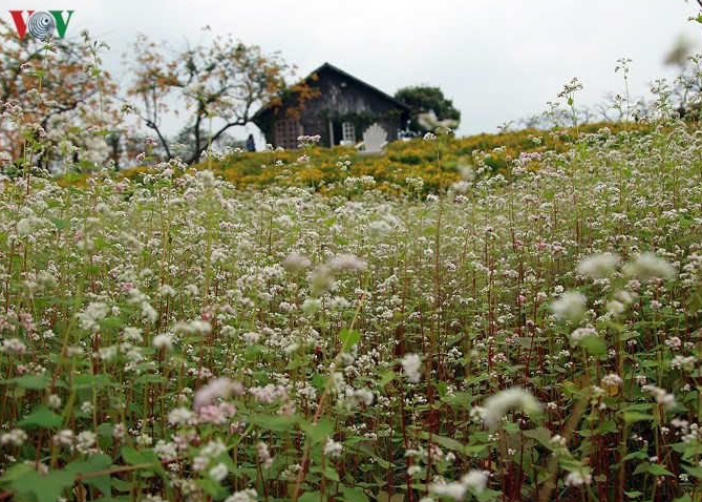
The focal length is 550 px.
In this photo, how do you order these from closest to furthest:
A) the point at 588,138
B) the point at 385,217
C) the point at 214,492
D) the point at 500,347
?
the point at 214,492, the point at 385,217, the point at 500,347, the point at 588,138

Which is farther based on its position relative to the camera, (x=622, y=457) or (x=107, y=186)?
(x=107, y=186)

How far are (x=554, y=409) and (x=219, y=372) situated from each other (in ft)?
7.01

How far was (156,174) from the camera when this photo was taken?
158 inches

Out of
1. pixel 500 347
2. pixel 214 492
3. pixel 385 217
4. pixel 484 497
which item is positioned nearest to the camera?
pixel 214 492

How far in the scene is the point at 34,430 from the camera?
307 cm

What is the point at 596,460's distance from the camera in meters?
2.83

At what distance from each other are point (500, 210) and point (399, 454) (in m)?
4.45

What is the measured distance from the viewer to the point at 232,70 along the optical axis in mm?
34609

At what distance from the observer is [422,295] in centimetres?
484

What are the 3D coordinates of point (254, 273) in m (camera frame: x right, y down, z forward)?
(-0.60, 0.14, 3.41)

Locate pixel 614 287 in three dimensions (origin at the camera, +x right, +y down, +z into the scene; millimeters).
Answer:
(1711, 235, 3552)

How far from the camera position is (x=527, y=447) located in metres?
3.22

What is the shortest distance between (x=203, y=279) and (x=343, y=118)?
120 ft

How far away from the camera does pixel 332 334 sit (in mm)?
4164

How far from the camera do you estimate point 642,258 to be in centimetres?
215

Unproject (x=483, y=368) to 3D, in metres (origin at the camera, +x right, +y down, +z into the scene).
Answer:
(0.87, 0.77, 3.62)

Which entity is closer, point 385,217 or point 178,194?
point 385,217

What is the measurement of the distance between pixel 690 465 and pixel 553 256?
1849 millimetres

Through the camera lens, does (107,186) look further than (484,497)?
Yes

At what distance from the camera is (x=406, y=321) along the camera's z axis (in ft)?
15.8

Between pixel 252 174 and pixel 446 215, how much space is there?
391 inches

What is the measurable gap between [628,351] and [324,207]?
119 inches
